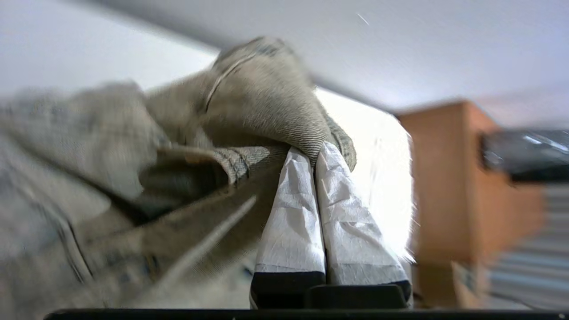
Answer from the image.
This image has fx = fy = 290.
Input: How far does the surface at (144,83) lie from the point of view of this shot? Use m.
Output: It's 0.297 m away.
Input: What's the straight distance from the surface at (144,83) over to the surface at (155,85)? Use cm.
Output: Approximately 1.1 cm.
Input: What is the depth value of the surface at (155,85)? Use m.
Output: 0.305 m or so.
